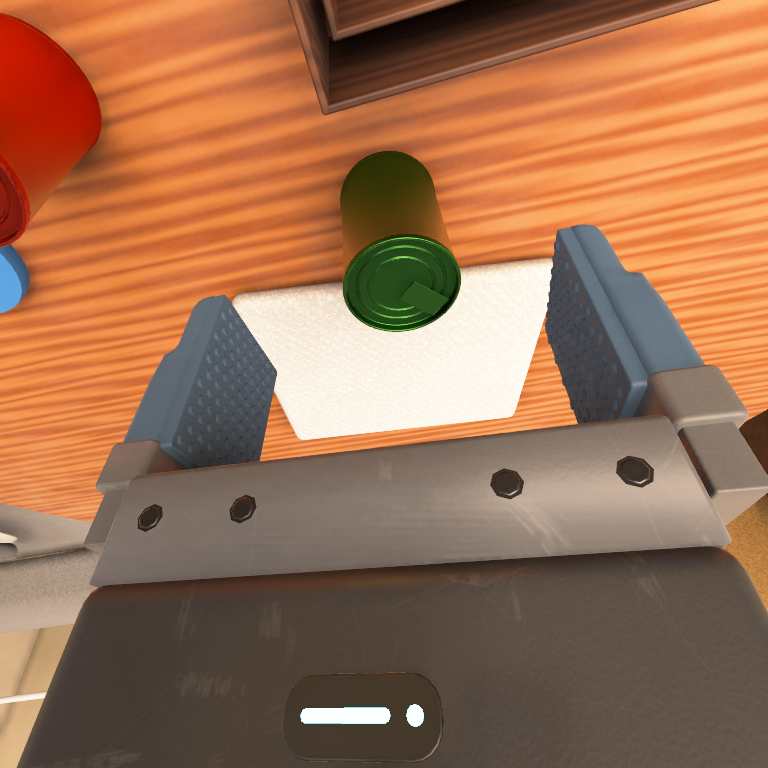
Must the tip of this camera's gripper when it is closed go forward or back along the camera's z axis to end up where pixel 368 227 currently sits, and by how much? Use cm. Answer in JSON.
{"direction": "forward", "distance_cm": 7.3}

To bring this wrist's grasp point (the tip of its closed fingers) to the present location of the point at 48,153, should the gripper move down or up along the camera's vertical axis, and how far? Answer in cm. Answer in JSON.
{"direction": "up", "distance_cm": 7.6}

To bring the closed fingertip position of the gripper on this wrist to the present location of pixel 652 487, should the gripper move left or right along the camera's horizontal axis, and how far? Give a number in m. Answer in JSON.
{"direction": "right", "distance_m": 0.034}

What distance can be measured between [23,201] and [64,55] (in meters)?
0.090

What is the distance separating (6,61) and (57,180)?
4.4 cm

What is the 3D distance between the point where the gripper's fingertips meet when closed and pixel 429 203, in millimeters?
118

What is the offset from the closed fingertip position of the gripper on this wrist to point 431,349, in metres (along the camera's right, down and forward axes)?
(0.039, -0.008, 0.230)

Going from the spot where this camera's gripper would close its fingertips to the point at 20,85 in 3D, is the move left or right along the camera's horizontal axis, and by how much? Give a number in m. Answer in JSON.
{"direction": "left", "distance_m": 0.152}

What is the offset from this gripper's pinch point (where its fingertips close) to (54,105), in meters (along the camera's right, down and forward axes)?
(-0.149, -0.101, 0.052)

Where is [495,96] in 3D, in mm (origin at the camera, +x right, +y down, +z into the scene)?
(61, -158, 225)

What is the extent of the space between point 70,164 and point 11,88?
0.036m

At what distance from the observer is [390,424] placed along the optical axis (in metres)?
0.452

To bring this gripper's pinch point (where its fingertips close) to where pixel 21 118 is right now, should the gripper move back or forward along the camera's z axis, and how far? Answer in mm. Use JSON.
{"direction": "forward", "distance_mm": 34}

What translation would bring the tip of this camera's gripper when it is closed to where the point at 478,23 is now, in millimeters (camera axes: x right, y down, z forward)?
(34, -117, 30)

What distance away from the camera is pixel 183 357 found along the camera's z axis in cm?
10.7

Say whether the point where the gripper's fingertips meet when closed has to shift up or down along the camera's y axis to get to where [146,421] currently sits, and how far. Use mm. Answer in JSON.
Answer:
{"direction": "down", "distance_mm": 31}

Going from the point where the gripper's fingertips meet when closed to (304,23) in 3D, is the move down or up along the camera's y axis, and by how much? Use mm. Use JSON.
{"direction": "up", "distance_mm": 88}

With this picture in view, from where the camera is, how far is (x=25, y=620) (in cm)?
156.7

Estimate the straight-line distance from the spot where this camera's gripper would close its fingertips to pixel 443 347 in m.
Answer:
0.234

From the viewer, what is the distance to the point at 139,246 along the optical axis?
0.279m
